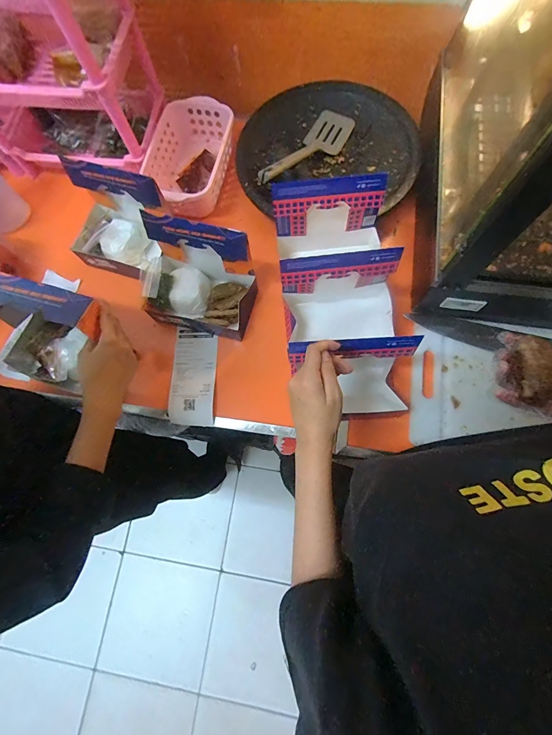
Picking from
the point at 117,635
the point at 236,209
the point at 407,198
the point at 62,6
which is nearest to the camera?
the point at 62,6

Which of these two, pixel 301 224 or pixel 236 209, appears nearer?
pixel 301 224

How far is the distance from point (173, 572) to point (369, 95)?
5.410 feet

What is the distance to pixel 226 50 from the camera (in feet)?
2.49

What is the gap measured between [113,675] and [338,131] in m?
1.91

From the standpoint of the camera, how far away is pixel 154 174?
0.66 m

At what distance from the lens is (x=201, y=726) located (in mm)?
1198

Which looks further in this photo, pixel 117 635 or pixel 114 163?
pixel 117 635

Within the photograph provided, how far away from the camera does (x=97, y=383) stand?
0.45m

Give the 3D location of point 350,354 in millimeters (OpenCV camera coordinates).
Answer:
(104, -18, 458)

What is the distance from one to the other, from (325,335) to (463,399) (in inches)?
10.06

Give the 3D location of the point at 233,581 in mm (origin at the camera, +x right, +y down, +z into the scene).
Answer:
(-169, 852, 1312)

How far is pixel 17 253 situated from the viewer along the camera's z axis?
0.69 metres

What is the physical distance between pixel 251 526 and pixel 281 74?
4.849 ft

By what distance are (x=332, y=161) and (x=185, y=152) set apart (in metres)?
0.33

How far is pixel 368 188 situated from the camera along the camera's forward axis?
504 millimetres

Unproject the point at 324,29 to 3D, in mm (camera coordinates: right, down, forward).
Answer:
(104, -730, 710)

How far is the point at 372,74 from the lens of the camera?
0.79 meters

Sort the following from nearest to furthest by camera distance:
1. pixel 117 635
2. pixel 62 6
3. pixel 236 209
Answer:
pixel 62 6 < pixel 236 209 < pixel 117 635

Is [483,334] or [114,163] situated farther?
[114,163]

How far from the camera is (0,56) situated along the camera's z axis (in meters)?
0.57

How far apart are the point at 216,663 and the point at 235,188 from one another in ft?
5.28

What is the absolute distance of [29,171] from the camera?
71.3 cm
